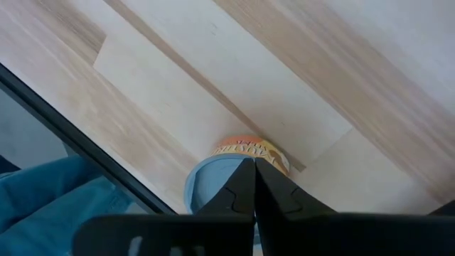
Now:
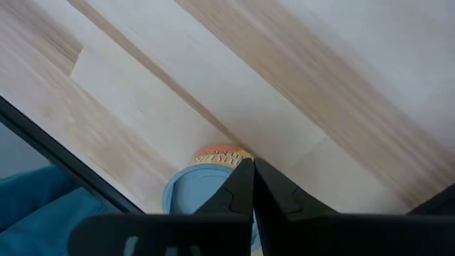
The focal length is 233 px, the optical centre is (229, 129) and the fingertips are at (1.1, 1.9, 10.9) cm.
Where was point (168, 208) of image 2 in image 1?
[190, 198]
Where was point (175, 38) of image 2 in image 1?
[197, 25]
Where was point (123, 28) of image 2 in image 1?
[145, 16]
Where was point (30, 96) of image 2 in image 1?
[55, 86]
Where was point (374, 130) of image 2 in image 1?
[405, 122]
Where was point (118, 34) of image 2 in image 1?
[140, 22]
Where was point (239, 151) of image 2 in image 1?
[261, 141]
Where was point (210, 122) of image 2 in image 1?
[233, 113]
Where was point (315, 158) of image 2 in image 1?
[340, 151]
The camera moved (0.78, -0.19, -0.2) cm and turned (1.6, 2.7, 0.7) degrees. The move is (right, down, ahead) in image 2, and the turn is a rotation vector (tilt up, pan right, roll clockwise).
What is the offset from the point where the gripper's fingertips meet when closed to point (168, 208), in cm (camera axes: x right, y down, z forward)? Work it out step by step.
In image 1: (190, 198)
Lens distortion: small
Corrected for the turn = (190, 198) rotated by (-1.6, -2.7, -0.7) degrees = (179, 206)
Parallax in x = 179 − 168 = 11 px
Pixels from centre = 179 − 229 = -50 px
Depth = (focal length × move right − pixels from centre × move ahead) / parallax = (233 × 0.78 − (-50) × (-0.2)) / 11 = (181.74 − 10) / 11 = 171.74 / 11 = 15.6 cm
Right of the camera = (x − centre x) × depth / focal length = (168 − 229) × 15.6 / 233 = -4.1 cm
Down from the camera = (y − centre y) × depth / focal length = (208 − 129) × 15.6 / 233 = 5.3 cm
From the fingertips = (right, down, depth) − fingertips = (-4.1, 5.3, 15.6) − (1.1, 1.9, 10.9) = (-5.2, 3.4, 4.7) cm
Would closing now pinch that exact spot? no
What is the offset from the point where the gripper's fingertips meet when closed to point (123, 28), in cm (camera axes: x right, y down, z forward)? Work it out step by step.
In image 1: (145, 16)
Lens distortion: small
Corrected for the turn = (145, 16) rotated by (-1.6, -2.7, -0.7) degrees = (132, 23)
Parallax in x = 132 − 123 = 9 px, too small to triangulate
Depth by eye ≈ 15.3 cm
Right of the camera ≈ -7.1 cm
Down from the camera ≈ -6.7 cm
From the fingertips = (right, down, depth) − fingertips = (-7.1, -6.7, 15.3) − (1.1, 1.9, 10.9) = (-8.2, -8.6, 4.4) cm
Would closing now pinch that exact spot? no
